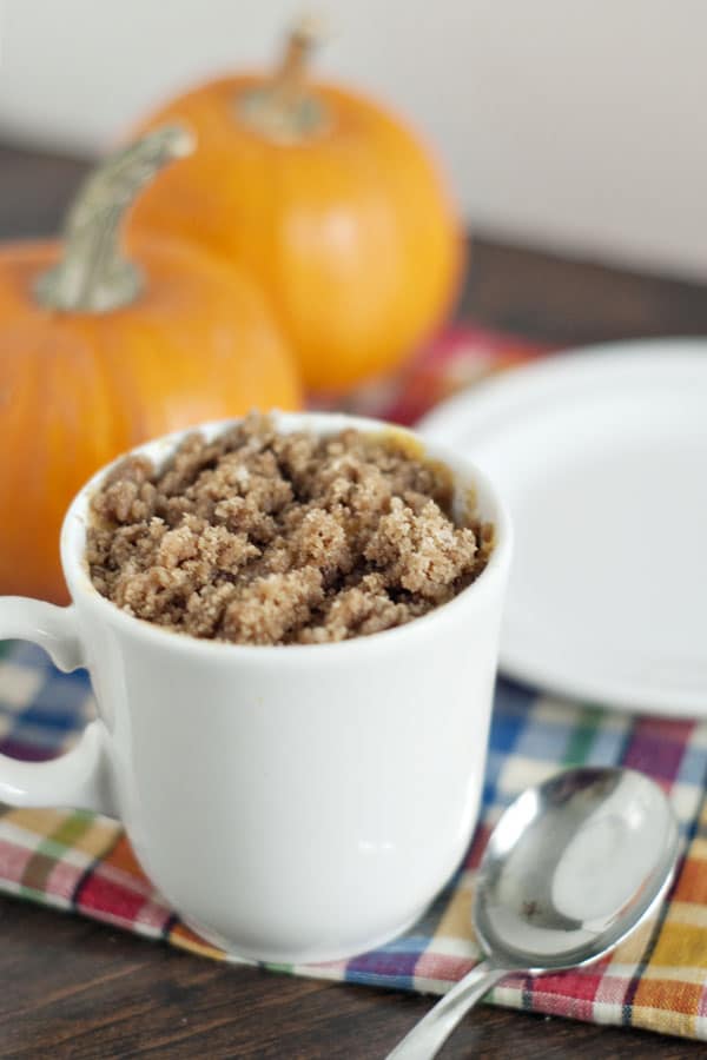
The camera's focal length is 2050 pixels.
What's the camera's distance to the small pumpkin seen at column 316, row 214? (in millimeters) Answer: 522mm, roughly.
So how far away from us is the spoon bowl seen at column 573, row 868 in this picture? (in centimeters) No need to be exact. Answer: That's 39cm.
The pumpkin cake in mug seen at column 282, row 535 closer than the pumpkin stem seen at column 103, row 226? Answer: yes
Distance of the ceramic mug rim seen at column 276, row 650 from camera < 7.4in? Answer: no
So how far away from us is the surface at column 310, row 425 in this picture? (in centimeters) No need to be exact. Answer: The surface at column 310, row 425 sits about 39cm away.
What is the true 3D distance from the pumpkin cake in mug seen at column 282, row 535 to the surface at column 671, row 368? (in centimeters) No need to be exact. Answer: Estimated: 20cm.
